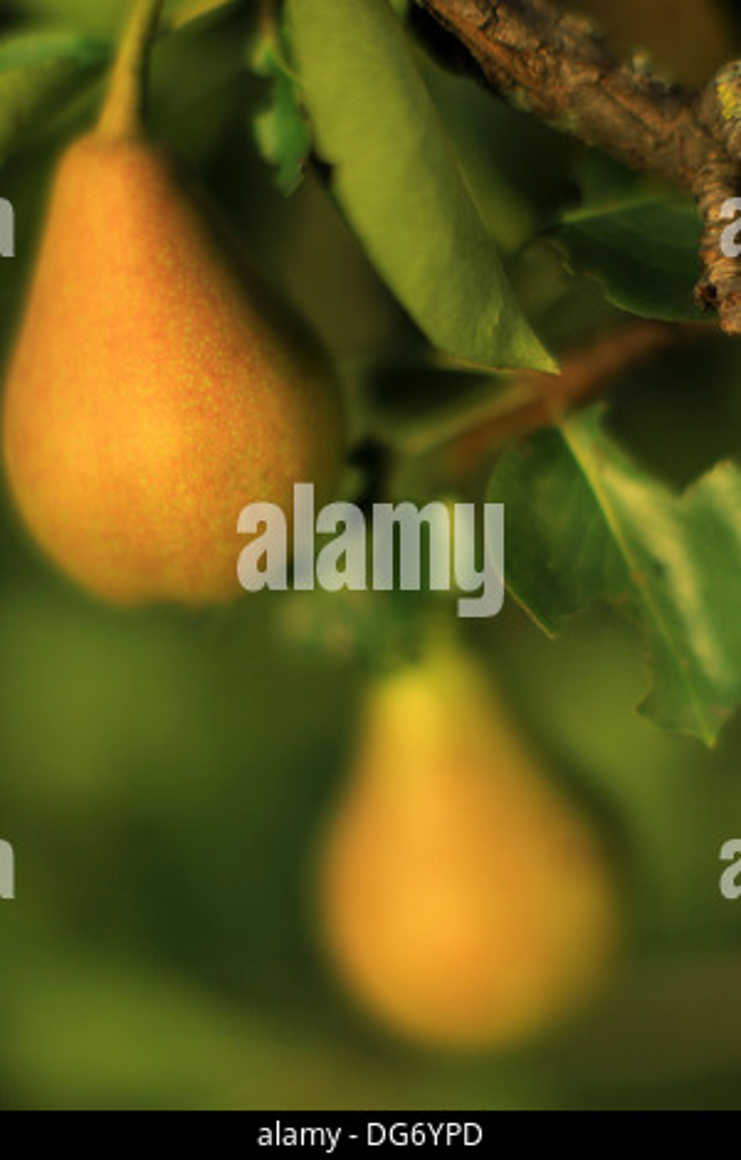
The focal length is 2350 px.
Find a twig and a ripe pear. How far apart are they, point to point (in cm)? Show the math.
Twig: at (569, 386), depth ≈ 48.0 cm
Ripe pear: at (463, 870), depth ≈ 54.7 cm
Difference in the image plane ≈ 10.9 cm
Depth difference = 54.7 − 48.0 = 6.7 cm
Distance = √(difference in the image plane² + depth difference²) = √(10.9² + 6.7²) = 12.8 cm
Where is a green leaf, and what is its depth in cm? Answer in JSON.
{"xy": [280, 114], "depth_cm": 40.6}
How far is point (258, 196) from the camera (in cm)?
50.9
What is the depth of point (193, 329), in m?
0.414
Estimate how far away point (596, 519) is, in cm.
45.0
